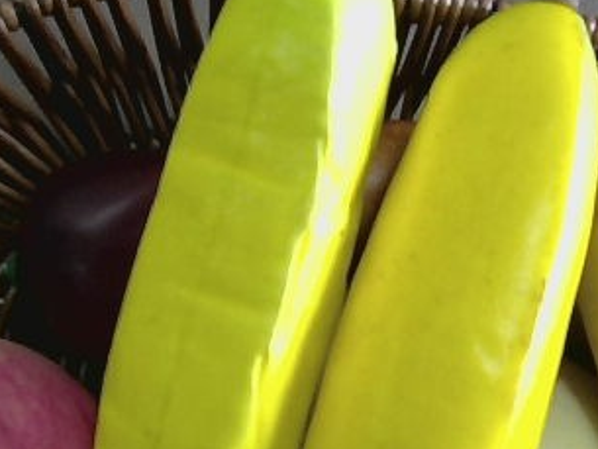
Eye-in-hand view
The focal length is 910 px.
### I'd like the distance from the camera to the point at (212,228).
6.1 inches

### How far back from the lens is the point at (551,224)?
6.2 inches

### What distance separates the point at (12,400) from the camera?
7.2 inches

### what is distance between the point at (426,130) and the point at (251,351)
2.1 inches

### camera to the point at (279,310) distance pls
6.0 inches

